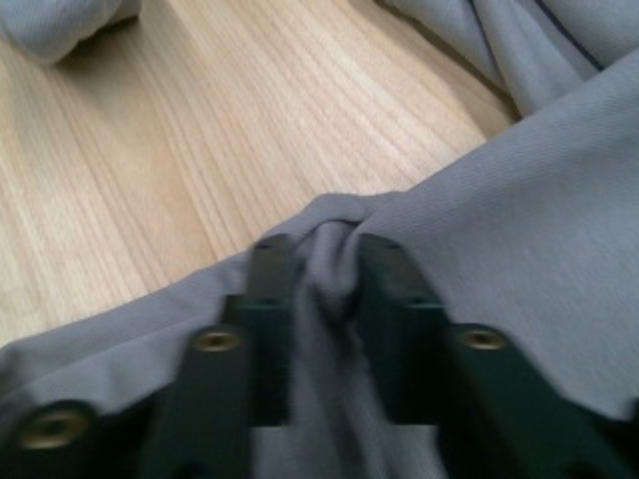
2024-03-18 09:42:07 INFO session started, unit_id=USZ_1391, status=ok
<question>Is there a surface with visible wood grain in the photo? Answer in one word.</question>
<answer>Yes</answer>
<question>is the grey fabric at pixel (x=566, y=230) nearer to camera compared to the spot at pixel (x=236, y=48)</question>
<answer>yes</answer>
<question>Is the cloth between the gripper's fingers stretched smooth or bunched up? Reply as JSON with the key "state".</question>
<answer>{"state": "bunched up"}</answer>
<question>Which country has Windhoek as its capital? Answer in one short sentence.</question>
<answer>Windhoek is the capital of Namibia.</answer>
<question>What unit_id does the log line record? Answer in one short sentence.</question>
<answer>The log line records the unit_id USZ_1391.</answer>
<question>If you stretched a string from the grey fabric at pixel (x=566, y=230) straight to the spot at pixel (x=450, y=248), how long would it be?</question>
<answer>I get 29 millimetres.</answer>
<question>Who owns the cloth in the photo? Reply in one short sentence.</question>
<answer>The photo can't show who owns the cloth.</answer>
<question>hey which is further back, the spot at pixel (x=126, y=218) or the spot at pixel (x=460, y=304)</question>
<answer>The spot at pixel (x=126, y=218) is farther.</answer>
